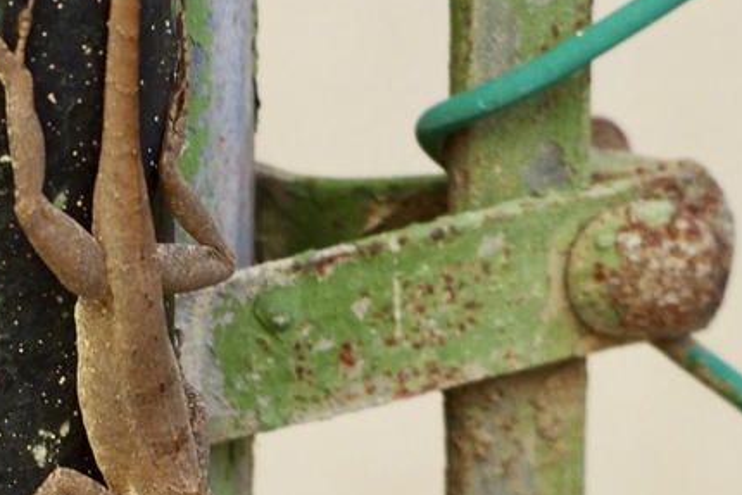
For my lab report, what is the width of the rusty bolt near column 654, row 261? Measure in cm.
1.8 centimetres.

What depth does the camera see the rusty metal bracket near column 394, row 295 at? Measure in cm.
40.7 centimetres.

Checking: how far is the rusty bolt near column 654, row 261 from my camera right now? Measure in cm.
41.2 centimetres.

